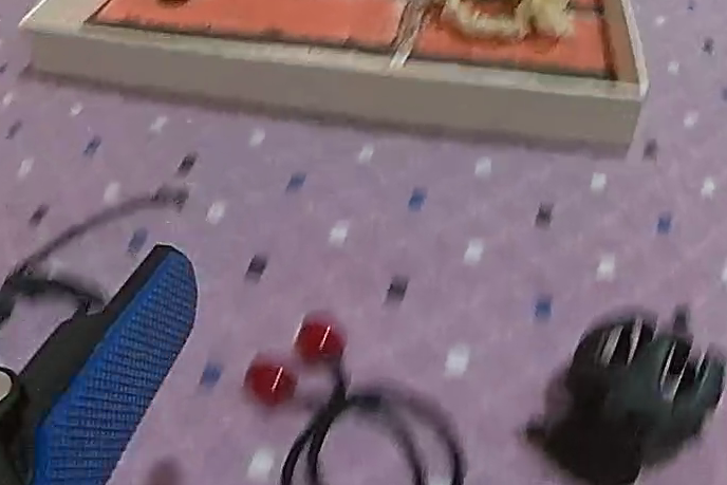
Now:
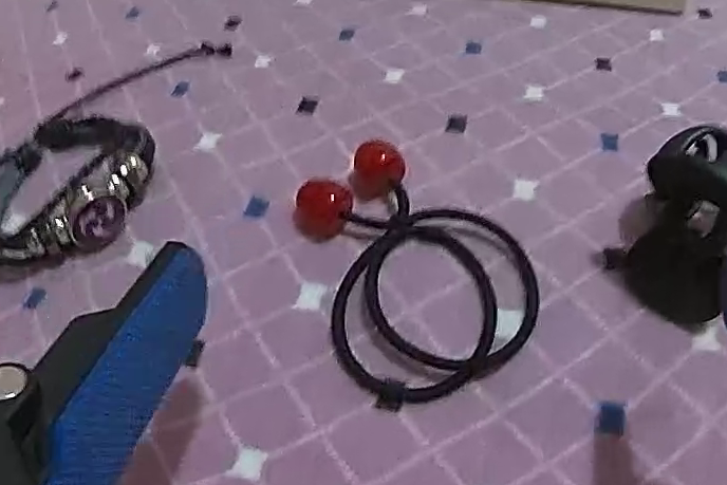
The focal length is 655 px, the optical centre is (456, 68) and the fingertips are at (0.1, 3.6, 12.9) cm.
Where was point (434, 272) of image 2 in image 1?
[370, 449]
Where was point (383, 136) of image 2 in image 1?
[327, 305]
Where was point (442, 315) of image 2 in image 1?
out of view
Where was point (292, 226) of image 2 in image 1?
[243, 396]
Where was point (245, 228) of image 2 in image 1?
[201, 396]
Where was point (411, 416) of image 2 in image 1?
out of view
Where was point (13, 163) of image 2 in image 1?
out of view
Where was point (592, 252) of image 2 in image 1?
[516, 426]
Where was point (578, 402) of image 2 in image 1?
out of view
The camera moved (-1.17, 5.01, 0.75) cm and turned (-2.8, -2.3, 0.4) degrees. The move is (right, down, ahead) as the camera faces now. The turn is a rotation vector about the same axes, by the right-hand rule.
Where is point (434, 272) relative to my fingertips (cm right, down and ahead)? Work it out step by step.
In image 1: (370, 449)
Lens distortion: too large to triangulate
Depth ≈ 17.4 cm
Right of the camera ≈ -0.6 cm
Down from the camera ≈ 5.6 cm
Offset = (right, down, depth) − fingertips = (-0.6, 5.6, 17.4) − (0.1, 3.6, 12.9) = (-0.7, 2.0, 4.5) cm
Between the fingers? no
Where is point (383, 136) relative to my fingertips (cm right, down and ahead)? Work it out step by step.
In image 1: (327, 305)
Lens distortion: too large to triangulate
Depth ≈ 21.8 cm
Right of the camera = (x − centre x) × depth / focal length = (383 − 456) × 21.8 / 655 = -2.4 cm
Down from the camera = (y − centre y) × depth / focal length = (136 − 68) × 21.8 / 655 = 2.3 cm
Offset = (right, down, depth) − fingertips = (-2.4, 2.3, 21.8) − (0.1, 3.6, 12.9) = (-2.5, -1.3, 8.9) cm
Between the fingers? no
